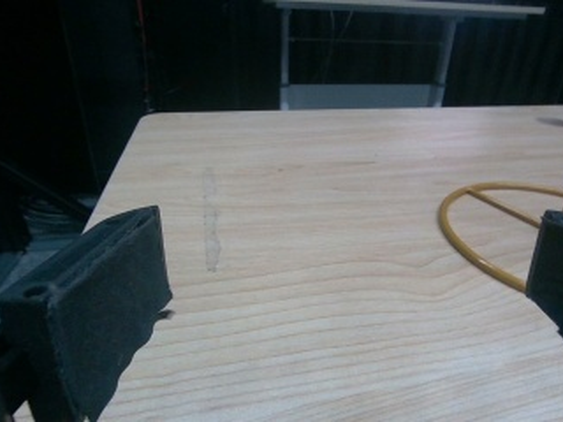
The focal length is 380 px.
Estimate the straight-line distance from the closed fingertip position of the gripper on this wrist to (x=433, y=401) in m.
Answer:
0.086

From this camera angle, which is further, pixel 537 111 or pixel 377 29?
pixel 377 29

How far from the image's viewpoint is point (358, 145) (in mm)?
409

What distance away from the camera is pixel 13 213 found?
1.213 metres

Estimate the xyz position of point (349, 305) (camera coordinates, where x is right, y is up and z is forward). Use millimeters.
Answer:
(35, -49, 195)

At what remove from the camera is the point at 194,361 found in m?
0.166

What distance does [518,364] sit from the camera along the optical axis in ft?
0.523

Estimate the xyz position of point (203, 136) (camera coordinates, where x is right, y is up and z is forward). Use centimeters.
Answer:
(-8.5, 8.2, 43.0)

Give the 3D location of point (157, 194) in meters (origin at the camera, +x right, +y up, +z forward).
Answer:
(-0.095, 0.013, 0.304)

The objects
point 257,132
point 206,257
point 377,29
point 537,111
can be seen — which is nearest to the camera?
point 206,257

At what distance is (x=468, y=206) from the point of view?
11.27 inches

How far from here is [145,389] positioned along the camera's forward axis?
15.5 centimetres

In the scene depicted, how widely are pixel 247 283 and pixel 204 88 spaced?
1.639 meters

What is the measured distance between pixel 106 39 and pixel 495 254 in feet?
4.129

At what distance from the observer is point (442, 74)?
5.646 ft

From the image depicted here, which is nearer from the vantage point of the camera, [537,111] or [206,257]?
[206,257]

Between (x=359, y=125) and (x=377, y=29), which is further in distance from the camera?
(x=377, y=29)

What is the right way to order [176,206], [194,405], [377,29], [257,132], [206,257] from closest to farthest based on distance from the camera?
[194,405]
[206,257]
[176,206]
[257,132]
[377,29]

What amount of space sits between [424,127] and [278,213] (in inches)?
11.23

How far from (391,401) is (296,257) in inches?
4.02

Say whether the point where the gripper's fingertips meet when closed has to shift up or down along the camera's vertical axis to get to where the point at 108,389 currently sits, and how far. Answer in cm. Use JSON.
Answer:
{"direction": "down", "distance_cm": 2.4}

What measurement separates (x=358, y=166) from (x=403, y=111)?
229 mm

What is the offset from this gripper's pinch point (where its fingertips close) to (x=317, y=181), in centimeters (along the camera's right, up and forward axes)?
(1.3, 3.2, 21.2)

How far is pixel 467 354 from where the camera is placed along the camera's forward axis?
16.5 cm

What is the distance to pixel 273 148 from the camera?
395mm

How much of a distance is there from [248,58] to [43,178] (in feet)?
2.849

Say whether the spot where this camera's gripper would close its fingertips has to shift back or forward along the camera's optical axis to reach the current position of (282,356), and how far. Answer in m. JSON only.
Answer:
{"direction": "forward", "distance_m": 0.055}
